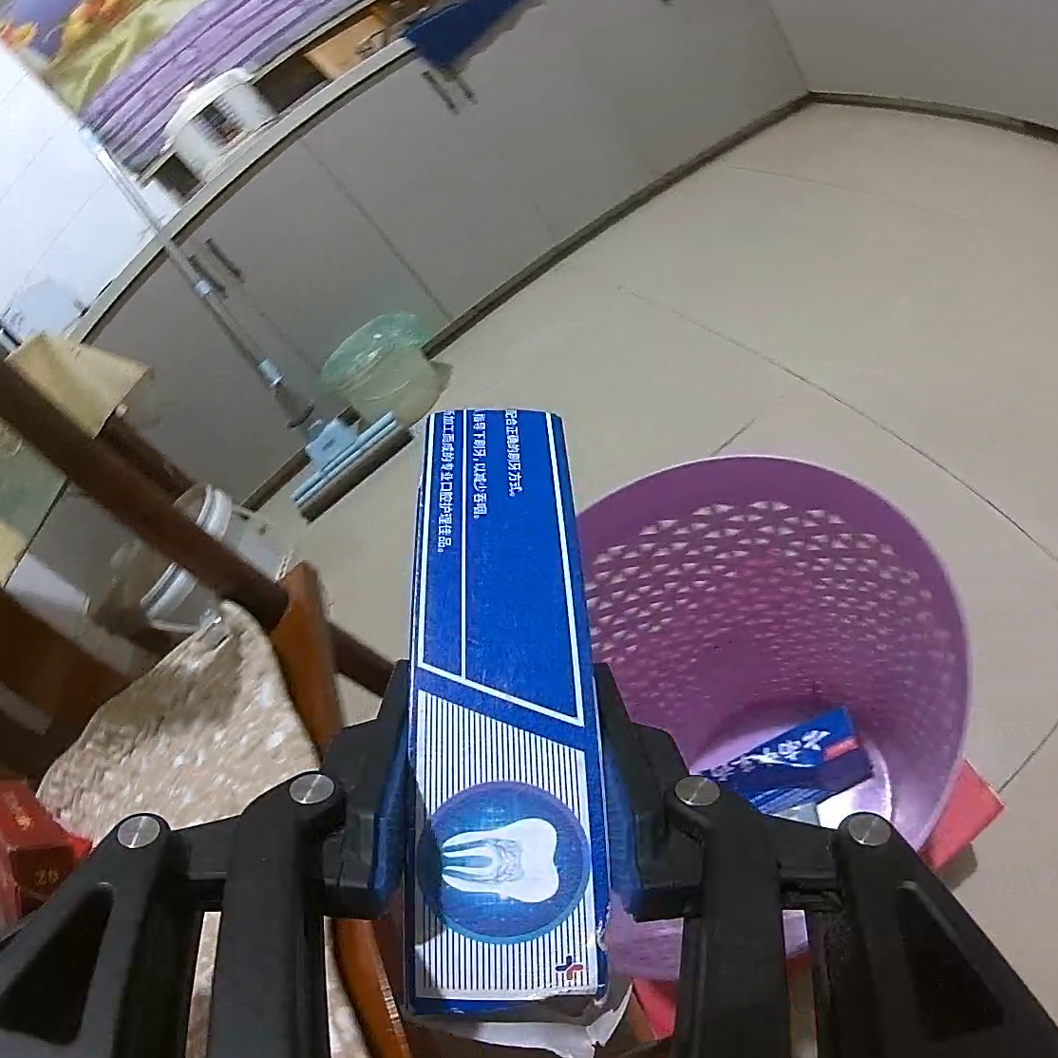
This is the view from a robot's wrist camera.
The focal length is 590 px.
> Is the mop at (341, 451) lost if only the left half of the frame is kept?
no
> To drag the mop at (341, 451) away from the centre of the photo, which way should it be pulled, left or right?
left
